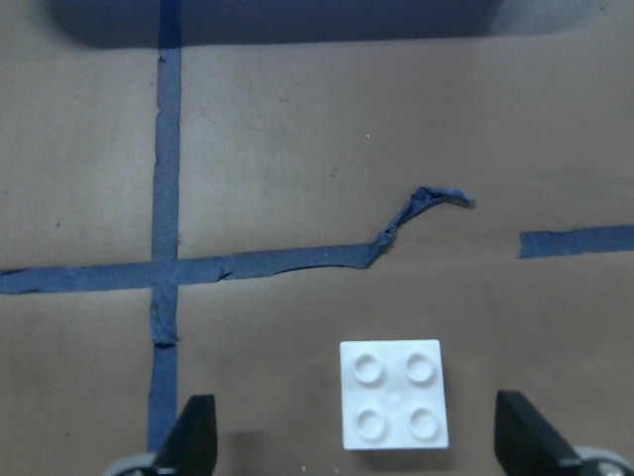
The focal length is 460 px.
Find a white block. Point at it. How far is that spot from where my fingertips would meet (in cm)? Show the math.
Where the fingertips would meet: at (353, 407), depth ≈ 16.0 cm
White block: at (392, 389), depth ≈ 14.4 cm
Ahead = object depth − fingertip depth = 14.4 − 16.0 = -1.6 cm
Right of the fingertips ≈ 1.1 cm
Down from the fingertips ≈ -1.1 cm
Straight-line distance = √(ahead² + right² + down²) = √((-1.6)² + 1.1² + (-1.1)²) = 2.2 cm
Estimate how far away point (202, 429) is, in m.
0.130
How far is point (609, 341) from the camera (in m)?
0.164
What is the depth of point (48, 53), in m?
0.204
